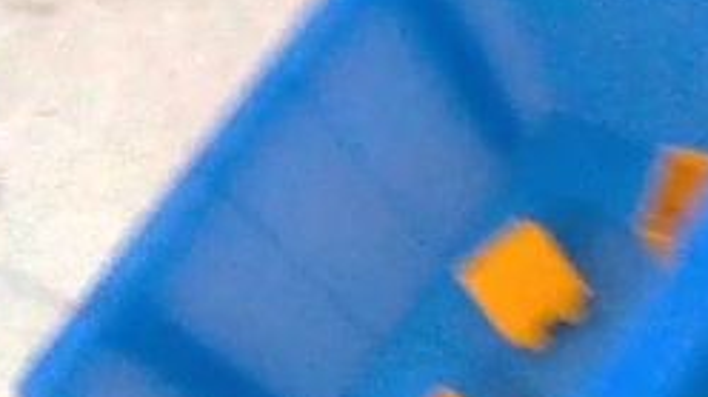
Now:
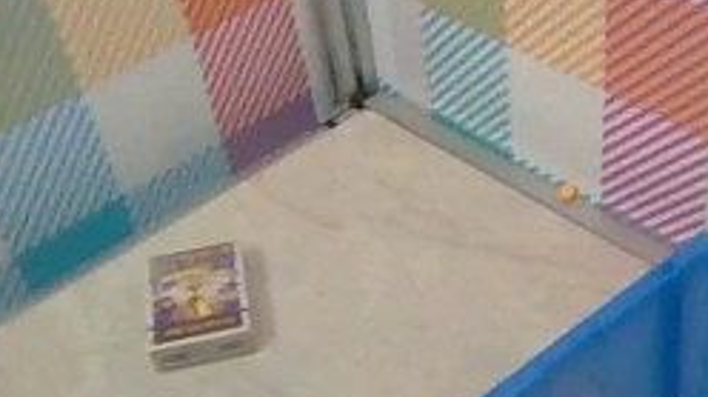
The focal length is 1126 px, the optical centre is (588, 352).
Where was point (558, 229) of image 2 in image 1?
out of view
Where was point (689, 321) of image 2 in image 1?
[475, 6]
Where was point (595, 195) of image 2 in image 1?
out of view
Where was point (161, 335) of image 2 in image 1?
out of view
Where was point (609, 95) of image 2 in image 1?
out of view
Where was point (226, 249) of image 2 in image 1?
out of view
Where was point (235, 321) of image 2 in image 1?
out of view
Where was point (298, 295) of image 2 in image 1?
[18, 124]
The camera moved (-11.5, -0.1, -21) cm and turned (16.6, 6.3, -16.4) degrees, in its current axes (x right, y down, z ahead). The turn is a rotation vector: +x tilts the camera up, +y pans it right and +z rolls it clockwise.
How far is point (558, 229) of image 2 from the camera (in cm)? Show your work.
Same point in image 1: out of view, so can't triangulate
Depth by eye ≈ 75.6 cm
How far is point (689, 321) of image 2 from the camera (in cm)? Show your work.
Same point in image 1: (475, 6)
Lens distortion: small
Without the rotation = (475, 6) rotated by (-16.6, -6.3, 16.4) degrees = (411, 302)
Parallax in x = 411 - 689 = -278 px
Pixels from centre = 411 - 588 = -177 px
Depth = (focal length * move right - pixels from centre * move ahead) / parallax = (1126 * (-11.5) - (-177) * (-21)) / (-278) = (-12949 - 3717) / (-278) = -16666 / (-278) = 59.9 cm
